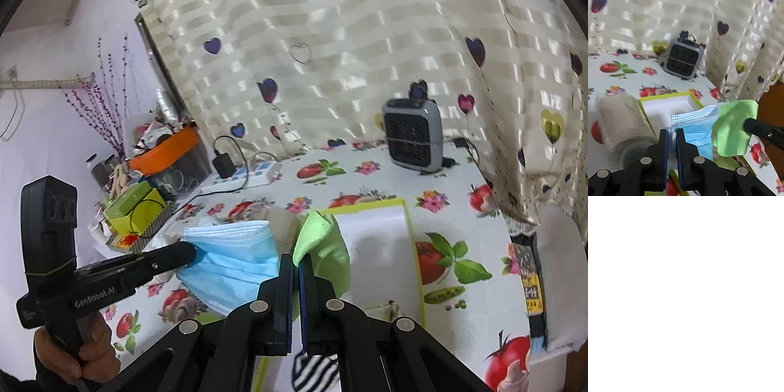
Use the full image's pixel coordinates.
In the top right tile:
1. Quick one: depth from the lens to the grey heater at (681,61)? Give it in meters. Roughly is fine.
0.46 m
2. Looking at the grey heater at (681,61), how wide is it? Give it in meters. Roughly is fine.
0.12 m
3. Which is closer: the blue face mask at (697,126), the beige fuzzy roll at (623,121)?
The blue face mask
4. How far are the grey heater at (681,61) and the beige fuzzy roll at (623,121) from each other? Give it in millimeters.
316 mm
